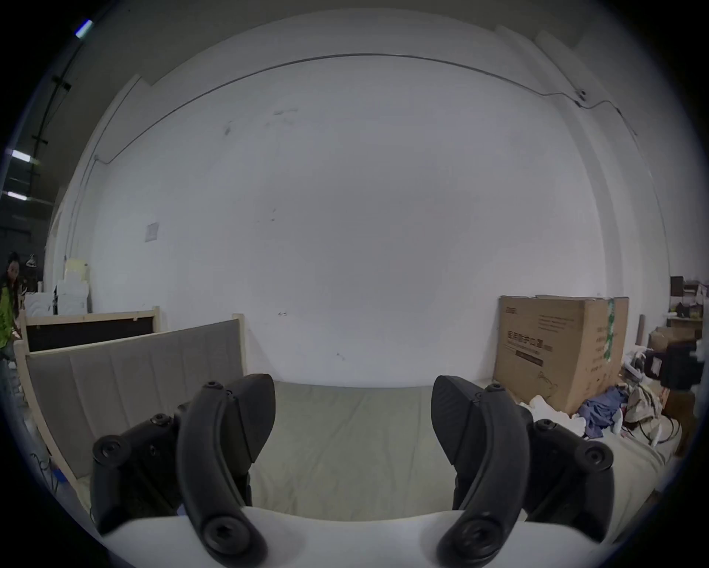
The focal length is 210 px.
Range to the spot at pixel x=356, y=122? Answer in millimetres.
From the lens, the spot at pixel x=356, y=122 is about 1139 millimetres away.
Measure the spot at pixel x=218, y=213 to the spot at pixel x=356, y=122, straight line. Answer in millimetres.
The Euclidean distance from the spot at pixel x=218, y=213 to the spot at pixel x=356, y=122 measures 1116 millimetres.
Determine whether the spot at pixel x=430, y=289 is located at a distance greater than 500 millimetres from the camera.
Yes.
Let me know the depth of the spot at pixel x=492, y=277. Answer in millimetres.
The estimated depth of the spot at pixel x=492, y=277 from the camera is 1057 millimetres.
